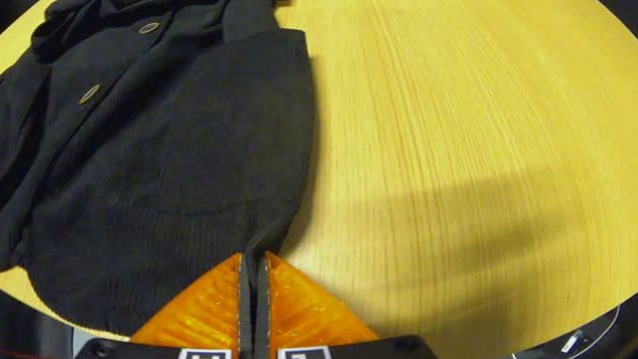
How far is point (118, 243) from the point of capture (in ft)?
0.487

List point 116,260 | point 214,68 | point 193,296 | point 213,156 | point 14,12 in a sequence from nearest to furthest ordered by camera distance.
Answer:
point 193,296, point 116,260, point 213,156, point 214,68, point 14,12

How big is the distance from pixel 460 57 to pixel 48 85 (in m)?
0.354

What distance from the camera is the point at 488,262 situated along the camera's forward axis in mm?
153

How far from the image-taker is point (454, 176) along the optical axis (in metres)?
0.180

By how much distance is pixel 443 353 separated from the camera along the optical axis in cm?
13.0

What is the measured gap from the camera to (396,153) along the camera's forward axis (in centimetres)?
19.0

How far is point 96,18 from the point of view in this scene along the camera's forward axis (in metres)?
0.254

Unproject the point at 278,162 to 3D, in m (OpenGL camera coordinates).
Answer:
(-0.021, 0.010, -0.172)

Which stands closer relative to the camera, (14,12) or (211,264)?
(211,264)

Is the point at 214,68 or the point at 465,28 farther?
the point at 465,28

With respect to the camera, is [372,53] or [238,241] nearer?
[238,241]

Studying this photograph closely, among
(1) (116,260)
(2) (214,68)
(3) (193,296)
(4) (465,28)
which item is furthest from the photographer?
(4) (465,28)

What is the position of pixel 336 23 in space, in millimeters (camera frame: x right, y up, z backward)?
(22, 157, -268)

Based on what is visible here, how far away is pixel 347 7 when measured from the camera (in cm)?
28.5

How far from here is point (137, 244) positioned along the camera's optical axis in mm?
149

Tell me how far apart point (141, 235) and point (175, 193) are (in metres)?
0.032

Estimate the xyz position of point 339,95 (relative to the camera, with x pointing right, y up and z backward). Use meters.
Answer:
(0.015, 0.064, -0.217)

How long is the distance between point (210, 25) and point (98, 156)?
162 mm

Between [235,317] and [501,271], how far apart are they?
13.4cm

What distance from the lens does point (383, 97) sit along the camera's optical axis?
0.215 metres

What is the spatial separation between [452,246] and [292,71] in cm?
15.4

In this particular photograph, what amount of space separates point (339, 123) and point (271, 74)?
0.188 ft
